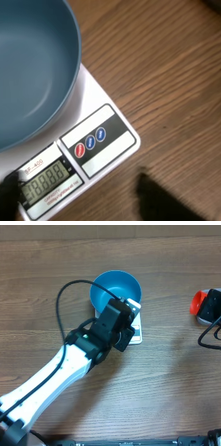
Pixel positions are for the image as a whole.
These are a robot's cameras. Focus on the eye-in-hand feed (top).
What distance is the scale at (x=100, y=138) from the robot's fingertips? about 0.126 m
